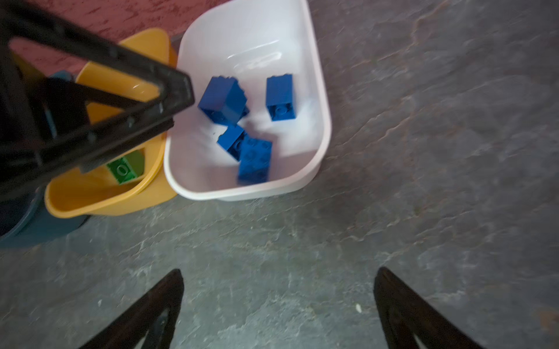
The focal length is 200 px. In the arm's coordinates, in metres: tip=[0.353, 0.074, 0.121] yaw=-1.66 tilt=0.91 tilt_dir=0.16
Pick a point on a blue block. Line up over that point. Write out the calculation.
Blue block: at (280, 102)
Going straight down, the gripper lands at: (307, 269)
Error right in the picture ≈ -0.013 m
Error up in the picture ≈ 0.160 m
Picture right, in the arm's axes = (cos(yaw), sin(yaw)) = (cos(-1.66), sin(-1.66)) = (-0.089, -0.996)
Picture up, in the arm's axes = (-sin(yaw), cos(yaw)) = (0.996, -0.089)
Move = error right × picture right + error up × picture up = -0.013 × (-0.089, -0.996) + 0.160 × (0.996, -0.089) = (0.161, -0.001) m
Goal = tip + move = (0.353, 0.074) + (0.161, -0.001) = (0.514, 0.073) m
Length of the move = √(0.161² + (-0.001)²) = 0.161 m
Lined up to begin with (within 0.02 m)? 0.161 ≥ 0.02, so no
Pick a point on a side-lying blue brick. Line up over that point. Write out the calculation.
Side-lying blue brick: at (255, 148)
Going straight down, the gripper lands at: (307, 269)
Error right in the picture ≈ -0.044 m
Error up in the picture ≈ 0.114 m
Picture right, in the arm's axes = (cos(yaw), sin(yaw)) = (cos(-1.66), sin(-1.66)) = (-0.089, -0.996)
Picture up, in the arm's axes = (-sin(yaw), cos(yaw)) = (0.996, -0.089)
Move = error right × picture right + error up × picture up = -0.044 × (-0.089, -0.996) + 0.114 × (0.996, -0.089) = (0.117, 0.034) m
Goal = tip + move = (0.353, 0.074) + (0.117, 0.034) = (0.470, 0.108) m
Length of the move = √(0.117² + 0.034²) = 0.122 m
Lined up to begin with (within 0.02 m)? 0.122 ≥ 0.02, so no
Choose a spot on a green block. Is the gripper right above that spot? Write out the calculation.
Green block: at (127, 167)
Going straight down, the gripper lands at: (307, 269)
Error right in the picture ≈ -0.232 m
Error up in the picture ≈ 0.117 m
Picture right, in the arm's axes = (cos(yaw), sin(yaw)) = (cos(-1.66), sin(-1.66)) = (-0.089, -0.996)
Picture up, in the arm's axes = (-sin(yaw), cos(yaw)) = (0.996, -0.089)
Move = error right × picture right + error up × picture up = -0.232 × (-0.089, -0.996) + 0.117 × (0.996, -0.089) = (0.137, 0.221) m
Goal = tip + move = (0.353, 0.074) + (0.137, 0.221) = (0.490, 0.295) m
Length of the move = √(0.137² + 0.221²) = 0.260 m
Lined up (within 0.02 m)? 0.260 ≥ 0.02, so no
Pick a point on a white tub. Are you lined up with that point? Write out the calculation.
White tub: at (251, 40)
Going straight down, the gripper lands at: (307, 269)
Error right in the picture ≈ -0.059 m
Error up in the picture ≈ 0.289 m
Picture right, in the arm's axes = (cos(yaw), sin(yaw)) = (cos(-1.66), sin(-1.66)) = (-0.089, -0.996)
Picture up, in the arm's axes = (-sin(yaw), cos(yaw)) = (0.996, -0.089)
Move = error right × picture right + error up × picture up = -0.059 × (-0.089, -0.996) + 0.289 × (0.996, -0.089) = (0.293, 0.033) m
Goal = tip + move = (0.353, 0.074) + (0.293, 0.033) = (0.646, 0.107) m
Length of the move = √(0.293² + 0.033²) = 0.295 m
Lined up (within 0.02 m)? 0.295 ≥ 0.02, so no
